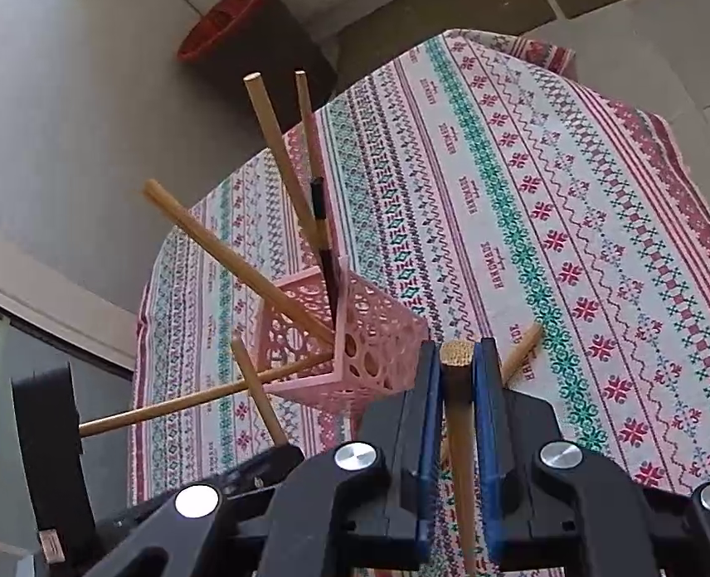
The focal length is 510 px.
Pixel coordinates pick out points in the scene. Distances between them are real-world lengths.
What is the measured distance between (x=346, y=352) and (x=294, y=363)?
0.211ft

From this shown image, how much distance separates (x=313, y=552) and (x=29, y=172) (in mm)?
812

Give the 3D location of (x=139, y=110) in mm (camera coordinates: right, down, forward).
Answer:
(-434, -327, 896)

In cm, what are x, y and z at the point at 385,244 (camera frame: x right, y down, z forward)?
(2.5, -3.7, 43.0)

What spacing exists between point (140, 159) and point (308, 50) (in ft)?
1.41

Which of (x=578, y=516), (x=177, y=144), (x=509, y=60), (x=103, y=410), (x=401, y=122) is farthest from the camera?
(x=177, y=144)

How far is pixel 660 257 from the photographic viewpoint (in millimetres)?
279

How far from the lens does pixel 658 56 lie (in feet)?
2.01

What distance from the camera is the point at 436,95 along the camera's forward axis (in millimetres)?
465

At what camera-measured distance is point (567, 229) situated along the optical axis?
0.33m

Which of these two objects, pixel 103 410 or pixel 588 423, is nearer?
pixel 588 423

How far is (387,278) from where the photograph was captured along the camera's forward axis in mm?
413

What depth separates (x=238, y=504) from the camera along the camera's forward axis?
3.08 inches

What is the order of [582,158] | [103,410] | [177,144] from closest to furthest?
[582,158]
[103,410]
[177,144]

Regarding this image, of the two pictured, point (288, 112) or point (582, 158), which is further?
point (288, 112)

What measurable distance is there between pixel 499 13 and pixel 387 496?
3.321 feet

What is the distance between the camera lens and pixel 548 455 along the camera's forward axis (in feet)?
0.25

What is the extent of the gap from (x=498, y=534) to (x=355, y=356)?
0.22 m

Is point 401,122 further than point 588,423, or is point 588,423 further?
point 401,122

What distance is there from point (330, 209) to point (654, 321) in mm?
314

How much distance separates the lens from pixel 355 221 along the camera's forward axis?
463mm

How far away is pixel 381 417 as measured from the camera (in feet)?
0.32

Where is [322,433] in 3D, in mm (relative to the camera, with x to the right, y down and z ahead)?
(-28, 113, 392)
